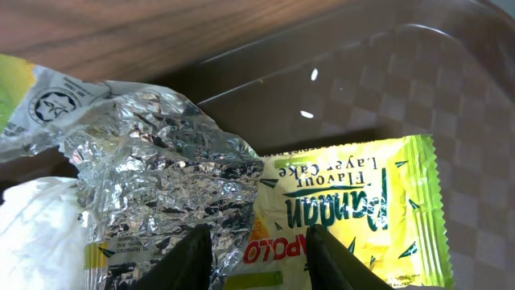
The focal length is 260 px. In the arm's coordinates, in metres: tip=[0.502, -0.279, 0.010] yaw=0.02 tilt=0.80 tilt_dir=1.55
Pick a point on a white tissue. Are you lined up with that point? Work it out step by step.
White tissue: pixel (33, 234)
Where the gripper would land if lowered straight down: (256, 237)
Error right in the picture: about -0.075 m
Error up in the picture: about 0.000 m
Picture right, in the arm's axes = (cos(yaw), sin(yaw)) = (cos(0.02), sin(0.02)) = (1.000, 0.020)
Picture up, in the arm's axes = (-sin(yaw), cos(yaw)) = (-0.020, 1.000)
Move = error right * picture right + error up * picture up = -0.075 * (1.000, 0.020) + 0.000 * (-0.020, 1.000) = (-0.075, -0.002) m
New position = tip + move = (0.502, -0.279) + (-0.075, -0.002) = (0.427, -0.281) m
Distance to move = sqrt((-0.075)^2 + (-0.002)^2) = 0.075 m
Lined up (within 0.02 m)? 0.075 >= 0.02, so no
